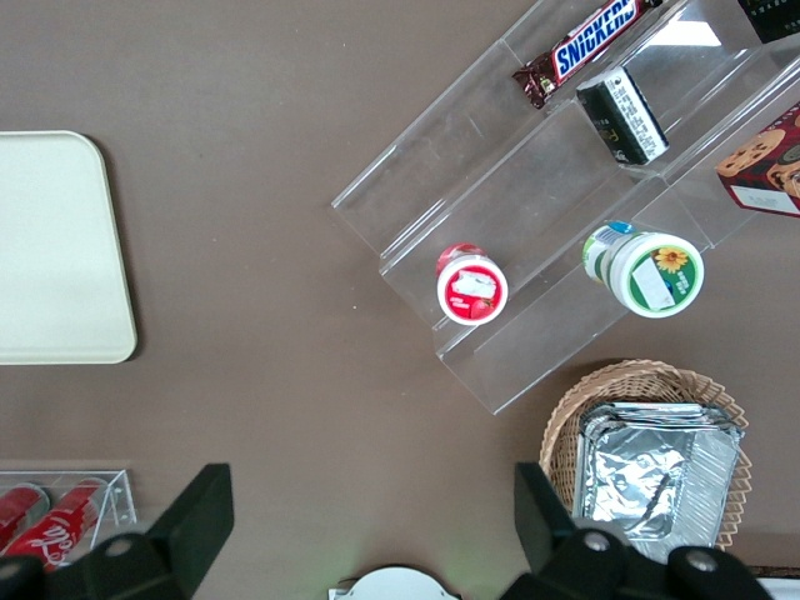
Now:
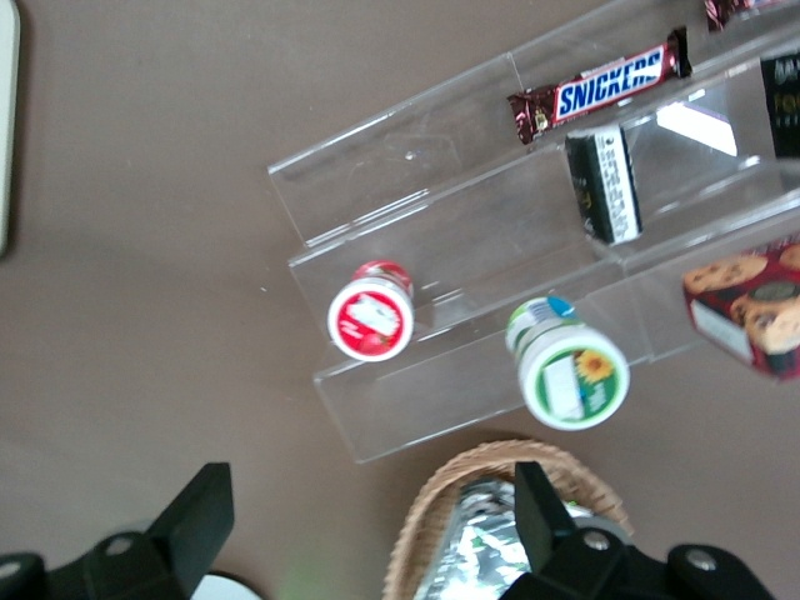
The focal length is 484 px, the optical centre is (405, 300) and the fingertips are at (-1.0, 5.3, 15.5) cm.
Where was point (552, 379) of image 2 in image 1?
[641, 281]
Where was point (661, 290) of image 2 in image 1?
[701, 187]
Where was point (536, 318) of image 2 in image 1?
[607, 242]
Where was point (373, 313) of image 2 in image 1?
[473, 283]
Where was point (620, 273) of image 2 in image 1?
[662, 183]
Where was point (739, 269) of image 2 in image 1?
[762, 145]
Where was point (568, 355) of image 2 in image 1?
[647, 257]
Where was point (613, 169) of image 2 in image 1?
[628, 102]
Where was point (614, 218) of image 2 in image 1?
[641, 141]
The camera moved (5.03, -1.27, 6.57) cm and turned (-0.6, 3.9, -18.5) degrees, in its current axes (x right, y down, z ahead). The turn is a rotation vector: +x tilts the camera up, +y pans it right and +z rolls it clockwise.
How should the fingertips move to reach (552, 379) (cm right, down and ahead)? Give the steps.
In image 1: (641, 281)
Lens distortion: small
Without the rotation = (641, 281) rotated by (0.6, -3.9, 18.5) degrees = (597, 345)
Disparity in x = 597 - 552 = 45 px
Pixels from centre = 597 - 405 = 192 px
Depth = (focal length × move right - pixels from centre × move ahead) / disparity = (484 × 5.03 - 192 × 6.57) / 45 = (2434.52 - 1261.44) / 45 = 1173.08 / 45 = 26.1 cm
Right of the camera = (x - centre x) × depth / focal length = (552 - 405) × 26.1 / 484 = 7.9 cm
Down from the camera = (y - centre y) × depth / focal length = (379 - 300) × 26.1 / 484 = 4.3 cm
Offset = (right, down, depth) - fingertips = (7.9, 4.3, 26.1) - (-1.0, 5.3, 15.5) = (8.9, -1.0, 10.6) cm
Between the fingers? no
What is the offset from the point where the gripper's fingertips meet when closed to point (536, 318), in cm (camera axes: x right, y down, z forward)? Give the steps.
In image 1: (607, 242)
Lens distortion: small
Without the rotation = (607, 242) rotated by (0.6, -3.9, 18.5) degrees = (578, 299)
Disparity in x = 578 - 536 = 42 px
Pixels from centre = 578 - 405 = 173 px
Depth = (focal length × move right - pixels from centre × move ahead) / disparity = (484 × 5.03 - 173 × 6.57) / 42 = (2434.52 - 1136.61) / 42 = 1297.91 / 42 = 30.9 cm
Right of the camera = (x - centre x) × depth / focal length = (536 - 405) × 30.9 / 484 = 8.4 cm
Down from the camera = (y - centre y) × depth / focal length = (318 - 300) × 30.9 / 484 = 1.1 cm
Offset = (right, down, depth) - fingertips = (8.4, 1.1, 30.9) - (-1.0, 5.3, 15.5) = (9.4, -4.2, 15.4) cm
Between the fingers? no
